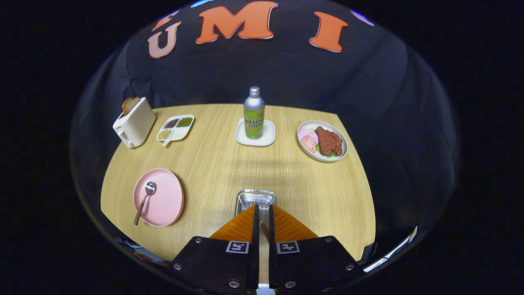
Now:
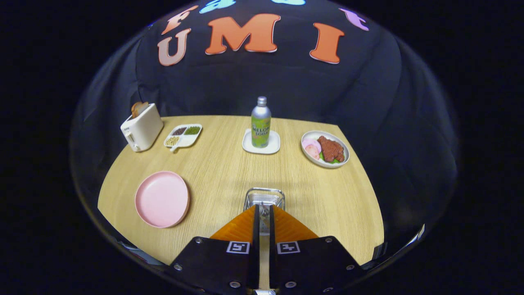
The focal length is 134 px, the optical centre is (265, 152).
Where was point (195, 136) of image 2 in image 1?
[187, 128]
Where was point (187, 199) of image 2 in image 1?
[181, 196]
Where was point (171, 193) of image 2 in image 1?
[166, 190]
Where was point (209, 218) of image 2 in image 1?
[204, 214]
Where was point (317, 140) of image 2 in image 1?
[315, 131]
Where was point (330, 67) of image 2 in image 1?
[332, 55]
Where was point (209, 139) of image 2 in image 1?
[201, 130]
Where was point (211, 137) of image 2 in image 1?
[203, 129]
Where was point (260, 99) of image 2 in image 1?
[253, 90]
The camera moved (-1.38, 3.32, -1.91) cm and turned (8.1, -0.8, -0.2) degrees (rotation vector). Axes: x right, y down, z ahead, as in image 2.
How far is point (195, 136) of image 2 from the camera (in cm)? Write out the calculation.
Same point in image 1: (187, 128)
Lens distortion: too large to triangulate
Depth by eye ≈ 50.4 cm
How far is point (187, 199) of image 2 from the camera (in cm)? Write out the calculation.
Same point in image 1: (181, 196)
Lens distortion: too large to triangulate
Depth by eye ≈ 28.8 cm
